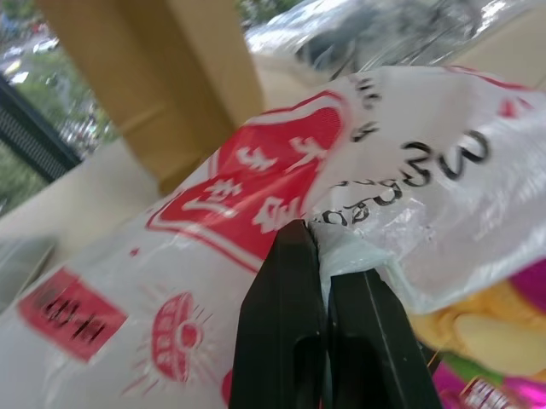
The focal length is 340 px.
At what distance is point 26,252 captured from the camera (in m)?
0.327

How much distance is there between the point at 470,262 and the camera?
2.97 inches

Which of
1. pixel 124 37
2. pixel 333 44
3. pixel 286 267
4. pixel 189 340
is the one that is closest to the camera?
pixel 286 267

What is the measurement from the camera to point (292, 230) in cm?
8.4

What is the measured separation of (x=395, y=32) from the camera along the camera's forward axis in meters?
0.364

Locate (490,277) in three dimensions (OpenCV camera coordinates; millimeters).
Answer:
(49, 16, 74)

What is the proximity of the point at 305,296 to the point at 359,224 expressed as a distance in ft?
0.085

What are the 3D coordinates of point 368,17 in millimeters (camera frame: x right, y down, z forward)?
(113, -221, 391)

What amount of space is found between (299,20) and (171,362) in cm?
46.4

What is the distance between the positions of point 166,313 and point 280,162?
0.068m

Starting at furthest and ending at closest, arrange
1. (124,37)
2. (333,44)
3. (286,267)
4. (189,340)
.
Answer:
1. (333,44)
2. (124,37)
3. (189,340)
4. (286,267)

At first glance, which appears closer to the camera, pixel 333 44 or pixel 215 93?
pixel 215 93

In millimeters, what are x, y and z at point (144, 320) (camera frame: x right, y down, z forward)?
(-41, 37, 106)

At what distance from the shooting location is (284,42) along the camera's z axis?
43.3 cm

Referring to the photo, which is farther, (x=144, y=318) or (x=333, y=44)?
(x=333, y=44)

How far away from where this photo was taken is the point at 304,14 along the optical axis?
1.502ft

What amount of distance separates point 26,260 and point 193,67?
25.3cm

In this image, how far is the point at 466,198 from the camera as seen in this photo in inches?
3.11

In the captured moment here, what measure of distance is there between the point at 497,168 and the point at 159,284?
0.103 m

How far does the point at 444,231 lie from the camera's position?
79 millimetres

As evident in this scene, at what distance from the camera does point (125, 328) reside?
10.5 cm

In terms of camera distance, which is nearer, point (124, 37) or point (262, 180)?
point (262, 180)

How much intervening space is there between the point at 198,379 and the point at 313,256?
52 millimetres
